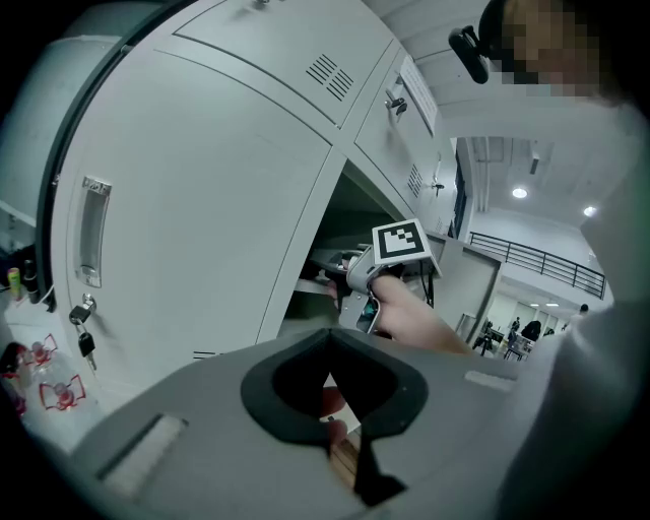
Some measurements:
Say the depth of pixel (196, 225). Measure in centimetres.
Maybe 12.0 centimetres.
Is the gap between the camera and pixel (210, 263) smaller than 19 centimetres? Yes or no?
Yes
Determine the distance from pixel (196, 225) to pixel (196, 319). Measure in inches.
roughly 4.1 inches
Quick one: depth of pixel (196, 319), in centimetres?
That's 13.7 centimetres.
